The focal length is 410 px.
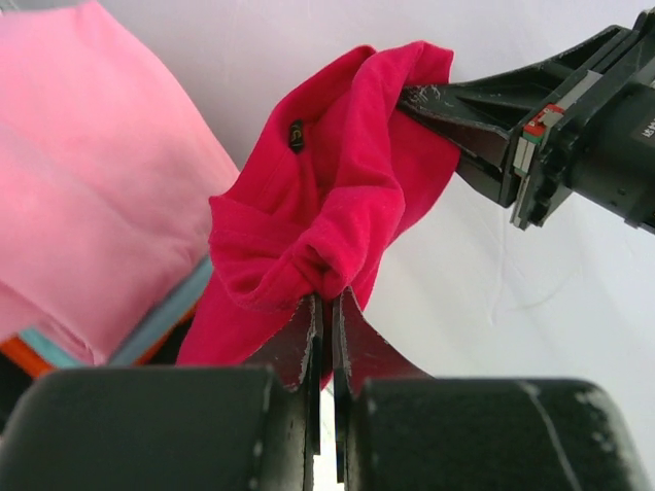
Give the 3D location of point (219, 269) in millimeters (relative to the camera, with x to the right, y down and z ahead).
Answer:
(-39, 9, 149)

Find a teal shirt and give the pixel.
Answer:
(168,318)

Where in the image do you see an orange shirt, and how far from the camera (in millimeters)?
(19,354), 207 millimeters

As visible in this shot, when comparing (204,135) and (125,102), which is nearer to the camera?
(125,102)

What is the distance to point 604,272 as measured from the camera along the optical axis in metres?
0.390

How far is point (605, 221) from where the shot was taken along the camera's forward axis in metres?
0.367

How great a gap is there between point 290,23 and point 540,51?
0.216 meters

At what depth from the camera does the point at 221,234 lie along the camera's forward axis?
15.7cm

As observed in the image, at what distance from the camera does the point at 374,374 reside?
0.244 feet

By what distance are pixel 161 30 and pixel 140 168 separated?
0.200 metres

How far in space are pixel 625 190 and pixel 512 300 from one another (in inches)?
10.78

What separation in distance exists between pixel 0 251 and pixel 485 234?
38.2 cm

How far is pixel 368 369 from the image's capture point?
7.7 centimetres

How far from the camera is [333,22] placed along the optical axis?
35.7 cm

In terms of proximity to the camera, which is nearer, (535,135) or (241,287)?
(241,287)

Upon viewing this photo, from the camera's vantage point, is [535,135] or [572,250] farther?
[572,250]

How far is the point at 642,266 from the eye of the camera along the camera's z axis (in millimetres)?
377

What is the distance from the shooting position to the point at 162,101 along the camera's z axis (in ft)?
1.092

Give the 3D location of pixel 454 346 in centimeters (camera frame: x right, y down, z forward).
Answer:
(15.1, 12.0, 47.7)
